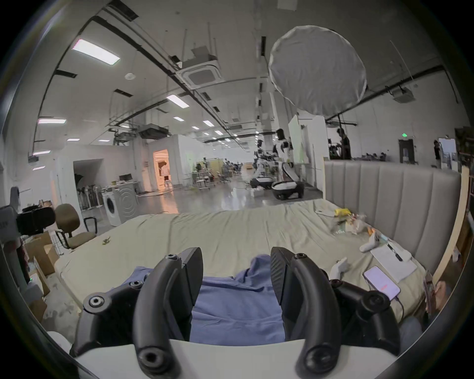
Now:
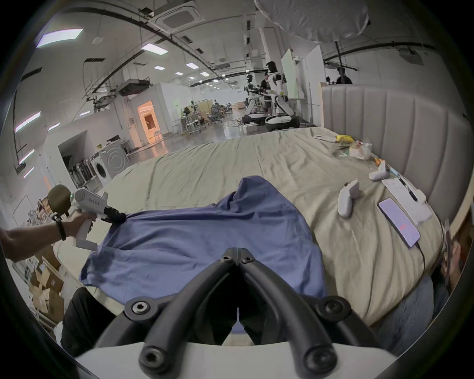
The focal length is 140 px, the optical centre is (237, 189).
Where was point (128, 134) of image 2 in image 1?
[140, 176]
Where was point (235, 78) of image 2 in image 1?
[246, 139]
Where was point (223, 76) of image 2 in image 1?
[235, 136]
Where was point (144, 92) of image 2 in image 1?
[161, 140]
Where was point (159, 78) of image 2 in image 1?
[177, 129]
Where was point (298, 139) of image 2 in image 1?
[302, 214]
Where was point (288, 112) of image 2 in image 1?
[293, 178]
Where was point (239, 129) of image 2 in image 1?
[247, 191]
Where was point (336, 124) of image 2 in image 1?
[336, 195]
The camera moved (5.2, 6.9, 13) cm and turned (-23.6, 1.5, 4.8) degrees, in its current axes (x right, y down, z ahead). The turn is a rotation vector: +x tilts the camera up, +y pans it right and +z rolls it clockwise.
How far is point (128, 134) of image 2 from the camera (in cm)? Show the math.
In image 1: (140, 176)
Lens distortion: too large to triangulate
Depth by eye ≈ 543.0 cm
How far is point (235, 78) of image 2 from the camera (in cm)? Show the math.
In image 1: (246, 139)
Lens distortion: too large to triangulate
Depth by eye ≈ 548.8 cm
